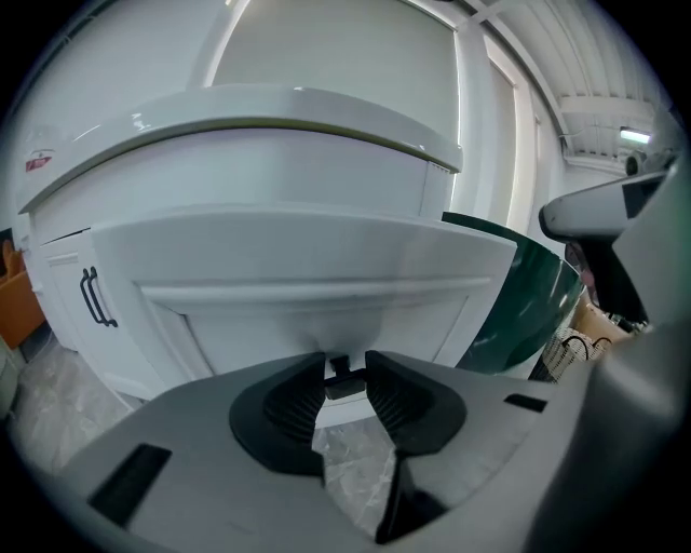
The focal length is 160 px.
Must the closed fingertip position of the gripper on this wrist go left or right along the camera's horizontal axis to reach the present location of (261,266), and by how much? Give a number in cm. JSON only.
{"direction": "left", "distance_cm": 4.4}

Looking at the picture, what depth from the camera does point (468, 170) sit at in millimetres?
781

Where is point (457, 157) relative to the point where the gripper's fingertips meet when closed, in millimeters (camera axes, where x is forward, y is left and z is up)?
(96, -183, 255)

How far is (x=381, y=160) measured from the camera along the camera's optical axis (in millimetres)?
186

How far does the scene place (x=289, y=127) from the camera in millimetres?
143

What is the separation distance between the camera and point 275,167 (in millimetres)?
159

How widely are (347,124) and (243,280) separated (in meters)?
0.202

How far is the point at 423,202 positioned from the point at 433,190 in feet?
0.090

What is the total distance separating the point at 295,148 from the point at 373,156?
0.098 m

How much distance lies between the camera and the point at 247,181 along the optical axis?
0.510ft

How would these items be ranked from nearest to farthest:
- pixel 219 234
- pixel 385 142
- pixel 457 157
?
1. pixel 219 234
2. pixel 385 142
3. pixel 457 157

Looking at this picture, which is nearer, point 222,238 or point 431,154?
point 222,238

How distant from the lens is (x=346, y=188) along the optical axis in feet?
0.627

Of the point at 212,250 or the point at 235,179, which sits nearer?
the point at 212,250

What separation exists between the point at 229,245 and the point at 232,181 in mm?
154

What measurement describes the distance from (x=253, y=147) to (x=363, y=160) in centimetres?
13.3

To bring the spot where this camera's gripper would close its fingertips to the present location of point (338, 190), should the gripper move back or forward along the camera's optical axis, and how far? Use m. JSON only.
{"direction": "forward", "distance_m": 0.080}

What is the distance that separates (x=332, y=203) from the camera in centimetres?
19.5

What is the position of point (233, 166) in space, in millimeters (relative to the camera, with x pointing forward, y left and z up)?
(143, 125, 124)

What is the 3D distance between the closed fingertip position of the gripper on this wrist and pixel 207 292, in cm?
9.7

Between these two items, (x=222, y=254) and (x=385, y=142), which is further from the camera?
(x=385, y=142)

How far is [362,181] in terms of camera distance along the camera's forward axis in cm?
19.3

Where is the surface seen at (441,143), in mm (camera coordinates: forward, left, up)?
(188, -149, 206)

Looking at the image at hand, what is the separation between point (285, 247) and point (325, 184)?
6.02 inches

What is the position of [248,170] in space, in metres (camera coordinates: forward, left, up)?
(0.150, 0.109, 0.120)

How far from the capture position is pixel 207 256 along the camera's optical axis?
0.189 feet

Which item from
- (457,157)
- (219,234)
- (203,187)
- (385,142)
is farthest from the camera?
(457,157)
